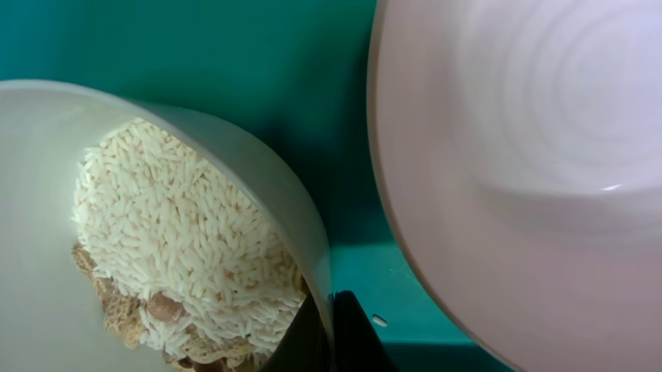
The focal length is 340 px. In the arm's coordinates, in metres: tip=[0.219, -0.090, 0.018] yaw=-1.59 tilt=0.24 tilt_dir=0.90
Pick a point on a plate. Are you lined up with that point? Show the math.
Plate: pixel (515, 83)
Where the gripper would land: (342, 264)
Error right in the picture ~ 0.045 m
Error up in the picture ~ 0.061 m
Picture right, in the arm's axes = (cos(yaw), sin(yaw)) = (cos(-1.59), sin(-1.59)) = (-0.019, -1.000)
Picture up, in the arm's axes = (-sin(yaw), cos(yaw)) = (1.000, -0.019)
Move = error right * picture right + error up * picture up = 0.045 * (-0.019, -1.000) + 0.061 * (1.000, -0.019) = (0.060, -0.046) m
Target = tip + move = (0.219, -0.090) + (0.060, -0.046) = (0.279, -0.136) m
Length of the move = sqrt(0.060**2 + (-0.046)**2) = 0.076 m
Lined up (within 0.02 m)? 0.076 >= 0.02, so no
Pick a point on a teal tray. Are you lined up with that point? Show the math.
Teal tray: pixel (256, 62)
Where the gripper would land: (342, 264)
Error right in the picture ~ -0.026 m
Error up in the picture ~ 0.066 m
Picture right, in the arm's axes = (cos(yaw), sin(yaw)) = (cos(-1.59), sin(-1.59)) = (-0.019, -1.000)
Picture up, in the arm's axes = (-sin(yaw), cos(yaw)) = (1.000, -0.019)
Move = error right * picture right + error up * picture up = -0.026 * (-0.019, -1.000) + 0.066 * (1.000, -0.019) = (0.066, 0.025) m
Target = tip + move = (0.219, -0.090) + (0.066, 0.025) = (0.285, -0.065) m
Length of the move = sqrt(0.066**2 + 0.025**2) = 0.071 m
Lined up (within 0.02 m)? 0.071 >= 0.02, so no
